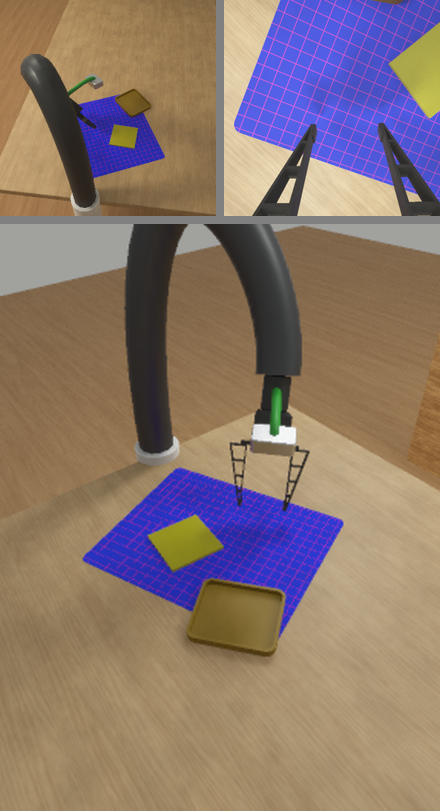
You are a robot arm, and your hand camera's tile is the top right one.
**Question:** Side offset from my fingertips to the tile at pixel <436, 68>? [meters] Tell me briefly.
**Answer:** It comes to 0.117 meters right.

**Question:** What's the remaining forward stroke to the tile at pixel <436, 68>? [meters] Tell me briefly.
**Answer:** About 0.059 meters along the axis.

